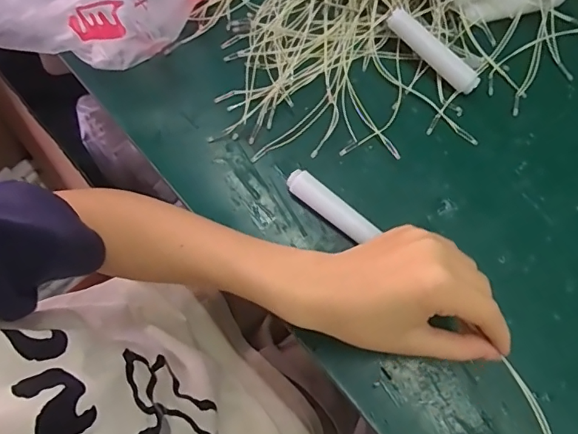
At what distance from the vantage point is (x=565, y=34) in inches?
16.61

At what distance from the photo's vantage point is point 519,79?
416 mm

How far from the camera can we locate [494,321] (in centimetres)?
28.2

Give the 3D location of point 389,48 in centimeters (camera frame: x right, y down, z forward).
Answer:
(8.7, -14.6, 42.6)

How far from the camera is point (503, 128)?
0.405 m

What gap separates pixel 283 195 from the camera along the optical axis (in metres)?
0.394

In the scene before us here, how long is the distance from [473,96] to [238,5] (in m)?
0.221

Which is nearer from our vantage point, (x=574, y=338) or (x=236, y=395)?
(x=574, y=338)

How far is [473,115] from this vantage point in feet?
1.339

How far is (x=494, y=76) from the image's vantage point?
415mm

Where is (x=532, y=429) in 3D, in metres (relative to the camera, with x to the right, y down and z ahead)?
(0.169, 0.147, 0.336)

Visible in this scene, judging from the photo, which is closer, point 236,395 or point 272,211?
point 272,211

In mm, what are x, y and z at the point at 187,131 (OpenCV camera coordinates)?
(-86, -73, 416)

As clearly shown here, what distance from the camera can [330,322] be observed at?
29.0cm

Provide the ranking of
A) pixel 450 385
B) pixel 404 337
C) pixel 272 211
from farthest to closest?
pixel 272 211
pixel 450 385
pixel 404 337

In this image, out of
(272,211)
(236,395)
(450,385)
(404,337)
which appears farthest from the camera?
(236,395)

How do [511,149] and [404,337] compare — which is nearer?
[404,337]

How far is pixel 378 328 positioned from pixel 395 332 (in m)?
0.010

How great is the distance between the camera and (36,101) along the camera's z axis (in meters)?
1.384

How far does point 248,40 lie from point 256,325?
0.378 m

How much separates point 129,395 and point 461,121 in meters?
0.333

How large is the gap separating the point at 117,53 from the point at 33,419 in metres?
0.295

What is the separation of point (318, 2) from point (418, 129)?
0.469 feet
